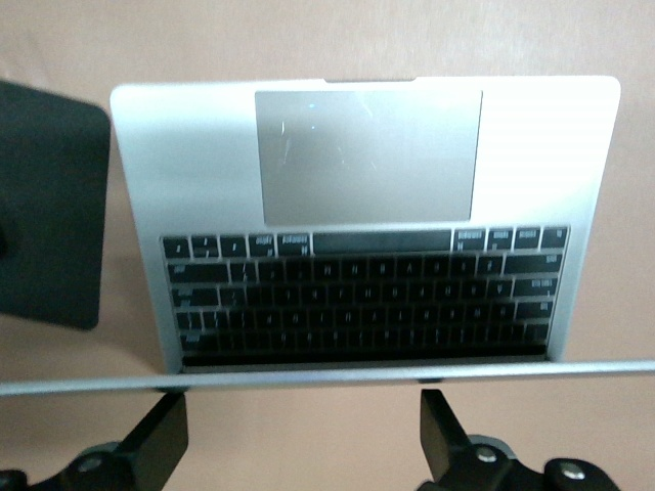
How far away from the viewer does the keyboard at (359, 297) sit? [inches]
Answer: approx. 11.0 inches
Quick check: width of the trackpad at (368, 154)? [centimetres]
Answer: approx. 8.5 centimetres
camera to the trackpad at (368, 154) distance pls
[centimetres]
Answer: approx. 24.7 centimetres
